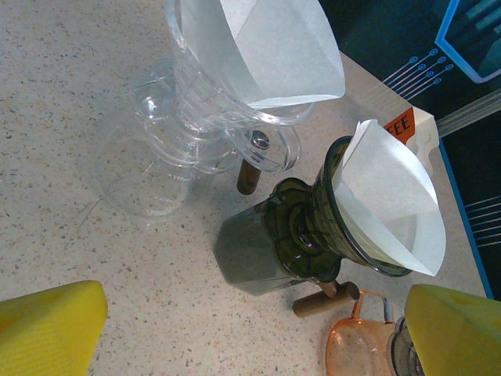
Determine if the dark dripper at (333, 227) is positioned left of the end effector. No
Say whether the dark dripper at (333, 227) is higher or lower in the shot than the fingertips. Higher
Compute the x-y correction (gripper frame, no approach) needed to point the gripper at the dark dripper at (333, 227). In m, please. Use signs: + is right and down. 0.049, 0.037
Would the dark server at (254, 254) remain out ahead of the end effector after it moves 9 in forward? No
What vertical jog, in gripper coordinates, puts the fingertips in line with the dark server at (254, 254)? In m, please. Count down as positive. 0.099
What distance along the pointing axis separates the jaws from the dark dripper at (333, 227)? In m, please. 0.093
